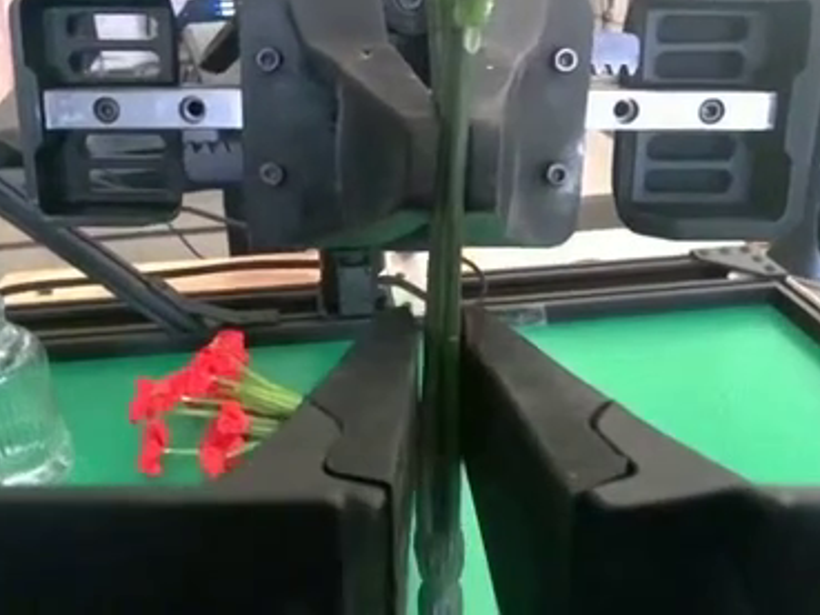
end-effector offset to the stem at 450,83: right by 0.0 inches, up by 1.5 inches, forward by 0.4 inches
